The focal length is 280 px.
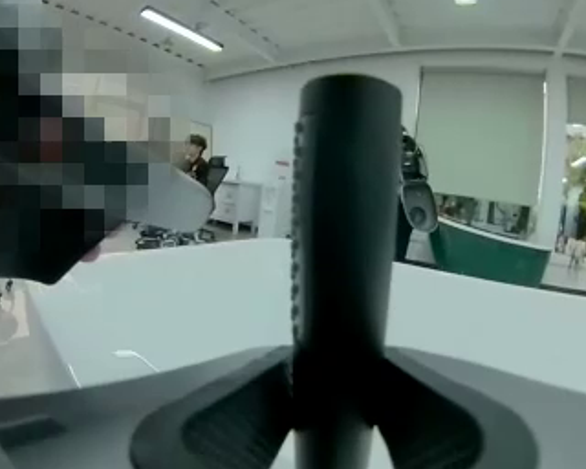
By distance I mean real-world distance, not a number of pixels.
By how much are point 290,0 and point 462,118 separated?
245.1 cm

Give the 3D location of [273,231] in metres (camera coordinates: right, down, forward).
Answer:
(-0.258, -0.034, 3.699)

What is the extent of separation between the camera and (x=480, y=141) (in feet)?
8.69

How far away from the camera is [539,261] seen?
1833mm

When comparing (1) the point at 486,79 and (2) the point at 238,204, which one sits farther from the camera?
(2) the point at 238,204

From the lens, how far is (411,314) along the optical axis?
0.58m

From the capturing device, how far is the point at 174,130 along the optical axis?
180.71 inches

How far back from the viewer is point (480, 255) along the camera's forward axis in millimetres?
2107

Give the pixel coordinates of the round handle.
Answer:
(347,270)

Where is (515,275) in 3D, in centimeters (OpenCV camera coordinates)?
(193.7, 41.0, 196.9)

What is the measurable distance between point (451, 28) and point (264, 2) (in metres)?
2.20

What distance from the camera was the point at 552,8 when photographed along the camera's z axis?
4.681 feet

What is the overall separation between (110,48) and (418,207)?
4.95 metres

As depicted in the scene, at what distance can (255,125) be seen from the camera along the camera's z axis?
4324 mm

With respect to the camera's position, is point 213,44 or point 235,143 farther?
point 235,143

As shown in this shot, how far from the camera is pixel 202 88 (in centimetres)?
470.5

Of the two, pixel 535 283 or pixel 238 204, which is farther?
pixel 238 204

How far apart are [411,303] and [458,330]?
0.13 meters
